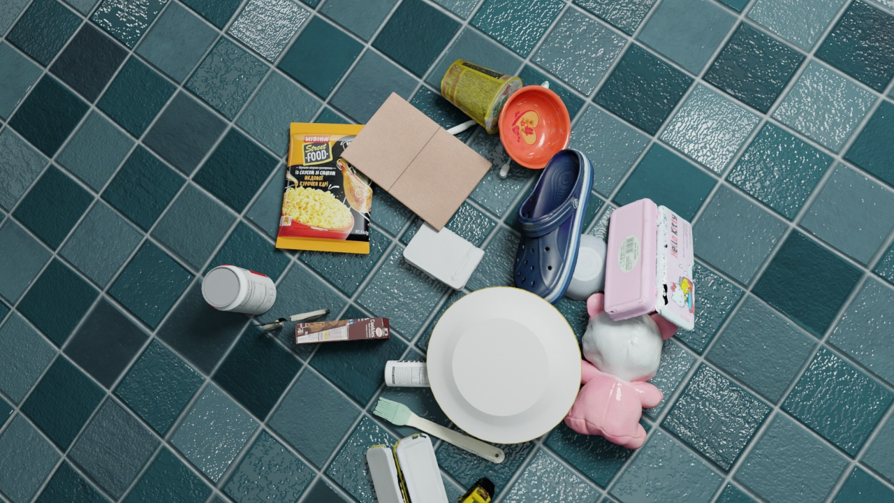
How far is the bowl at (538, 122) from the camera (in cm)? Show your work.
Opposite edges: (534, 85), (534, 169)
Actual size: about 13.5 cm
Apparent size = 169 - 85 = 84 px
Focal length: about 640 px
Distance from the camera = focal length * actual size / apparent size = 640 * 13.5 / 84 = 102.9 cm
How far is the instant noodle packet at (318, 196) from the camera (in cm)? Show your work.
Opposite edges: (323, 123), (323, 251)
Actual size: about 21.6 cm
Apparent size = 251 - 123 = 128 px
Distance from the camera = focal length * actual size / apparent size = 640 * 21.6 / 128 = 108.0 cm
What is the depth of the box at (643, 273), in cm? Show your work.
Opposite edges: (648, 198), (648, 314)
Actual size: about 17.3 cm
Apparent size = 314 - 198 = 116 px
Distance from the camera = focal length * actual size / apparent size = 640 * 17.3 / 116 = 95.4 cm
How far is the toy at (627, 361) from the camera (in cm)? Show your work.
Opposite edges: (653, 313), (625, 448)
Actual size: about 20.3 cm
Apparent size = sqrt((653 - 625)^2 + (448 - 313)^2) = 138 px
Distance from the camera = focal length * actual size / apparent size = 640 * 20.3 / 138 = 94.1 cm
